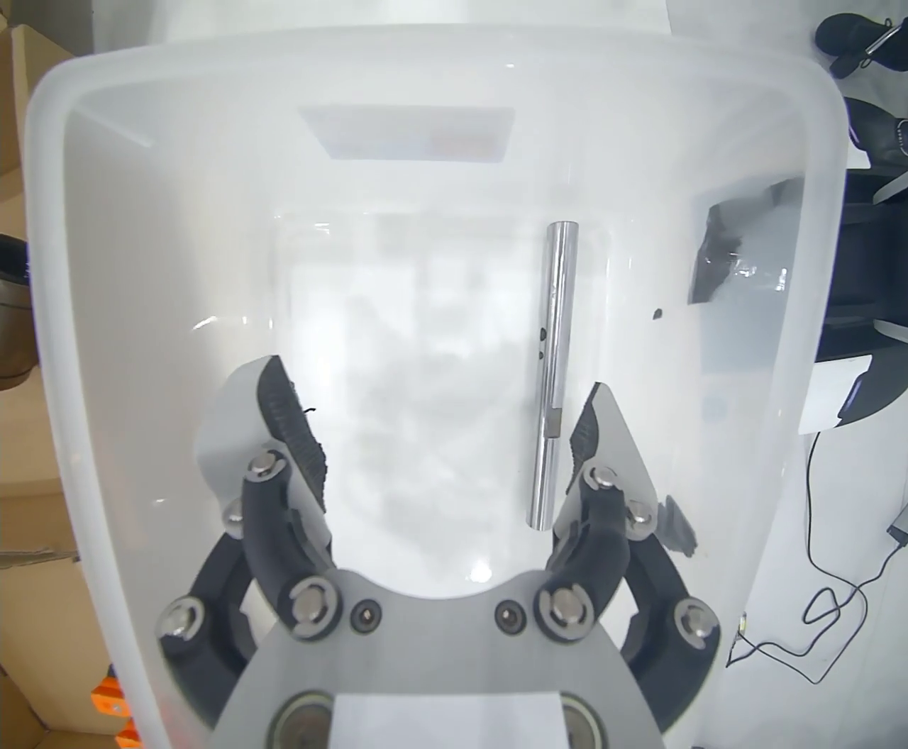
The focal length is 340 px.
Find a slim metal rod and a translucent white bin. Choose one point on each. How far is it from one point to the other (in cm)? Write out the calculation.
Slim metal rod: pixel (553, 376), depth ~ 17.2 cm
Translucent white bin: pixel (84, 297), depth ~ 9.6 cm
Gap in the image plane ~ 16.8 cm
Depth gap = 17.2 - 9.6 = 7.6 cm
Total distance = sqrt(gap in the image plane**2 + depth gap**2) = sqrt(16.8**2 + 7.6**2) = 18.4 cm
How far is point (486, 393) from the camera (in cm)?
17.8
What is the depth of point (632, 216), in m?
0.16
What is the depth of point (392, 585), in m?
0.20
